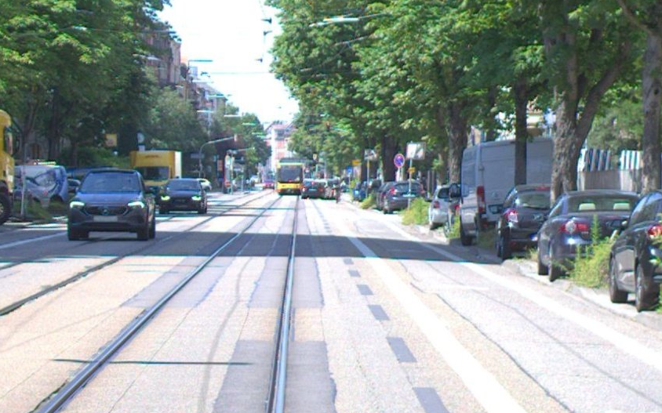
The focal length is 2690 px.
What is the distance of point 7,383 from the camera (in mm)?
19115

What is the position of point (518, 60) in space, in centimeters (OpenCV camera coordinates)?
(401, -310, 5747)

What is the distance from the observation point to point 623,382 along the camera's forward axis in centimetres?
2093

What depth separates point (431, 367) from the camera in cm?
2146

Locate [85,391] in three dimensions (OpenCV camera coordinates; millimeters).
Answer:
(-1743, 1305, 19101)

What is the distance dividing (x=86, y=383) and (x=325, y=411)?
269 centimetres

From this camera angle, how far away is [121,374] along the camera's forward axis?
67.0 ft

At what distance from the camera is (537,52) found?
2254 inches

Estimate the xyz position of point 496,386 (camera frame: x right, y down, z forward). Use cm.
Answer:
(122, 132, 1977)

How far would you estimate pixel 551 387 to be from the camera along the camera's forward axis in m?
20.1

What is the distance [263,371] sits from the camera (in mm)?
20786

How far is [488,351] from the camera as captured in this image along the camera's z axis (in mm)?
23646

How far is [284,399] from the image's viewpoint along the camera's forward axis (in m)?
18.3
